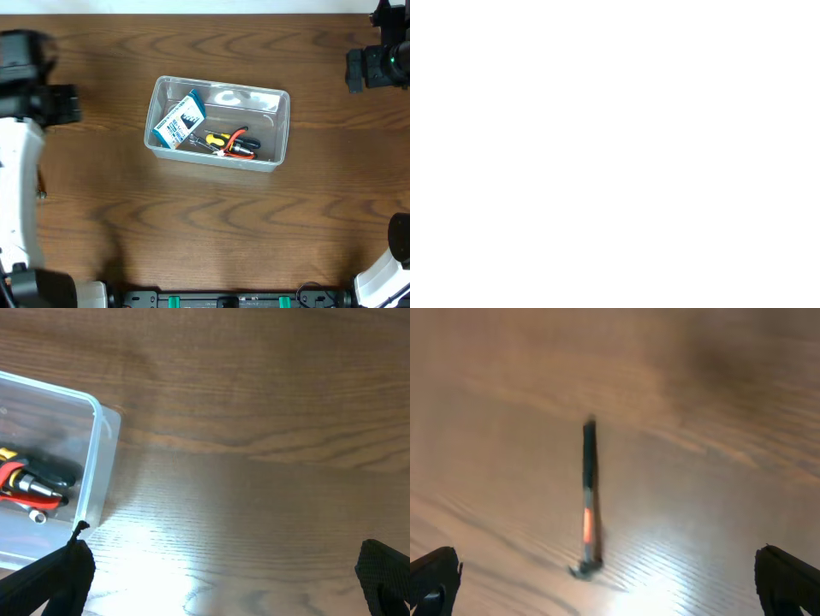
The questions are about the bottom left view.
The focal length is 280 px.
how much do we shift the wrist sideways to center the fingers on the tools @ [21, 479]
241 millimetres left, approximately.
how far forward along the tool axis is the tools @ [21, 479] relative to the finger tips
The tools @ [21, 479]: 215 millimetres.
